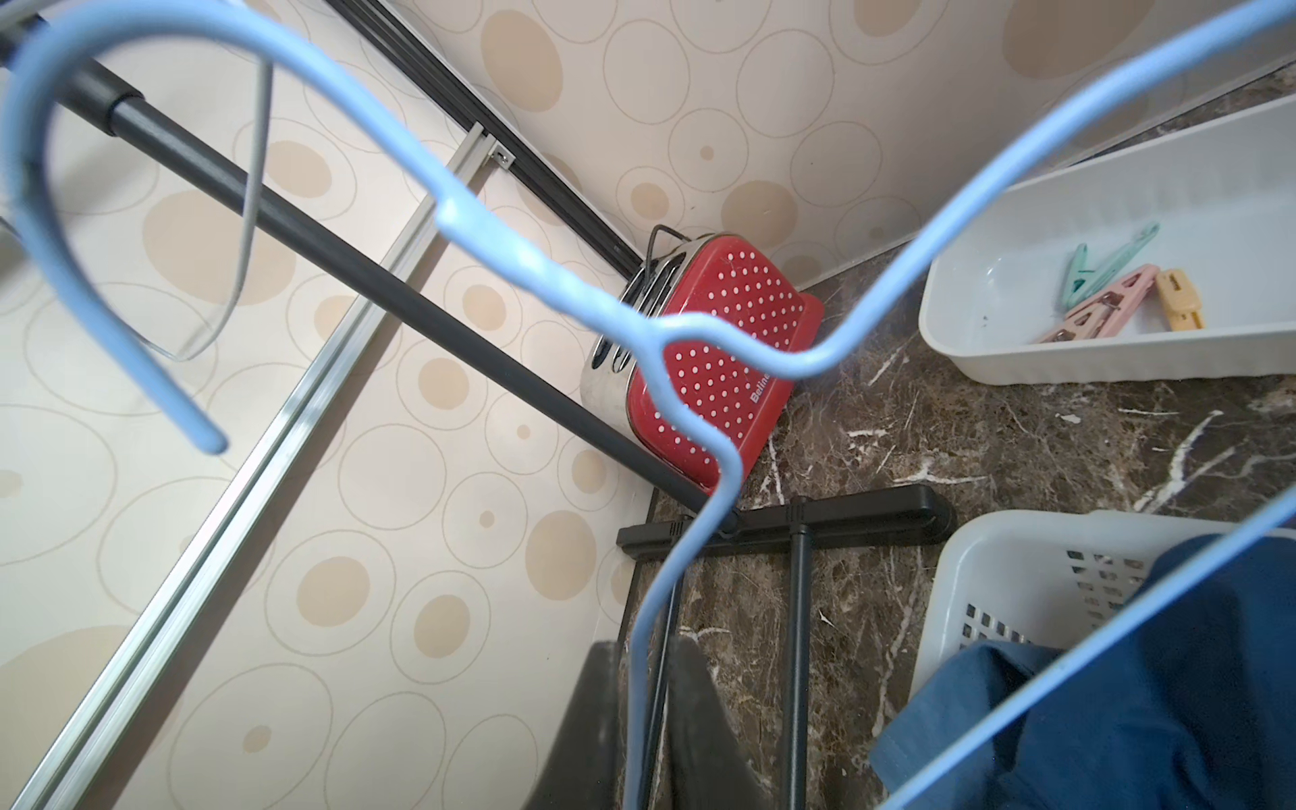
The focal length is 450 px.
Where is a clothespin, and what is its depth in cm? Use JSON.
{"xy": [1087, 279], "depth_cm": 35.8}
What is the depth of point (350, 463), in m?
0.461
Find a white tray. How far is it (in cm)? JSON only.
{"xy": [983, 308], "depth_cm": 42.2}
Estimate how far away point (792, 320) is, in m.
0.541
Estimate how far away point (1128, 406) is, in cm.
31.5
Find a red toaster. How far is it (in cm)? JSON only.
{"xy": [717, 277], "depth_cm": 48.4}
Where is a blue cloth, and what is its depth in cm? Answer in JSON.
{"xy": [1168, 727], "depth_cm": 17.4}
